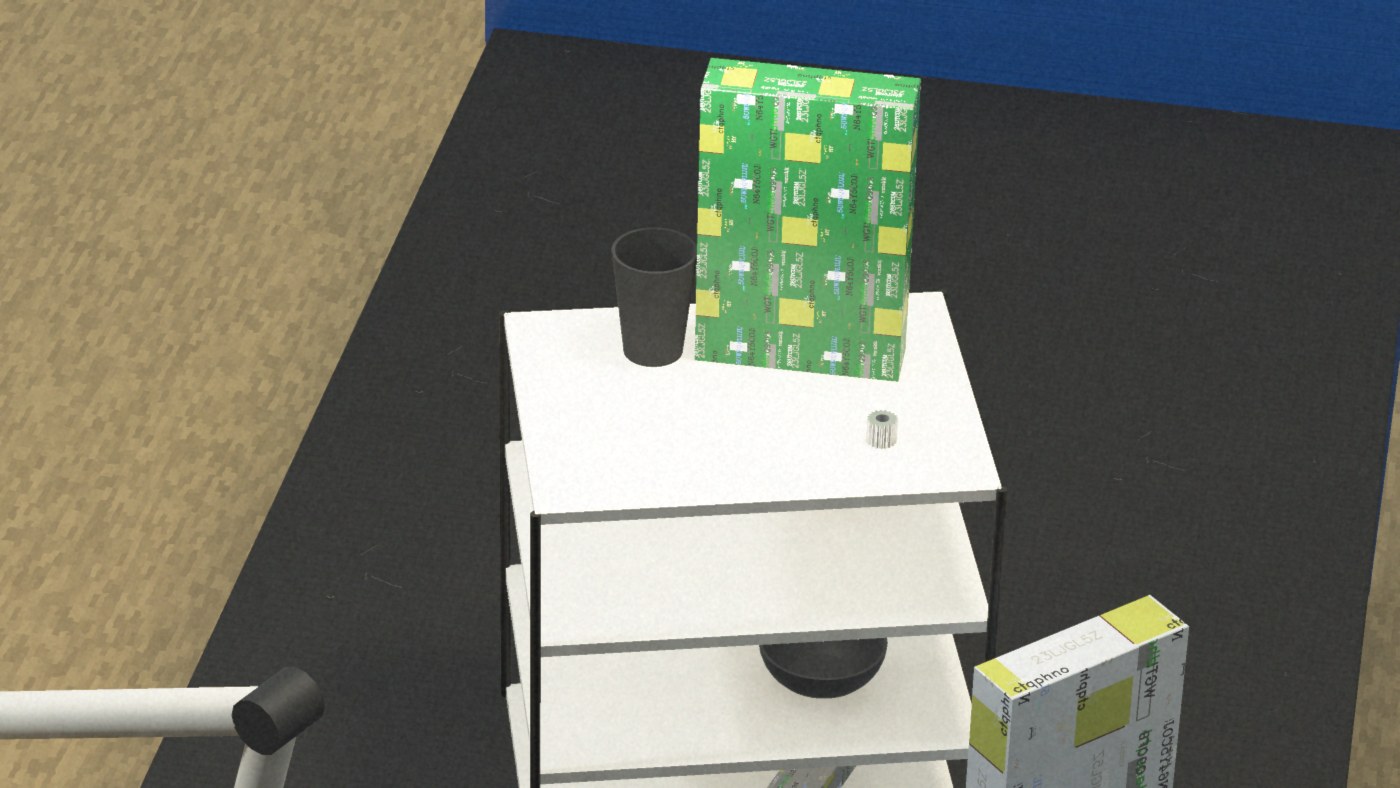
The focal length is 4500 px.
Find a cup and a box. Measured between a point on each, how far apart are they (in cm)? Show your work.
Cup: at (654, 293), depth ≈ 393.5 cm
Box: at (805, 218), depth ≈ 389.9 cm
Offset in the image plane ≈ 14.6 cm
Depth offset = 393.5 - 389.9 = 3.6 cm
Distance = √(offset in the image plane² + depth offset²) = √(14.6² + 3.6²) = 15.0 cm
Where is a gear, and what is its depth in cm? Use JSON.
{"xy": [882, 429], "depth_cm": 387.9}
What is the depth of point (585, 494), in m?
3.827
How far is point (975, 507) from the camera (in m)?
4.573
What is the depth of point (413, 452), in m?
4.633
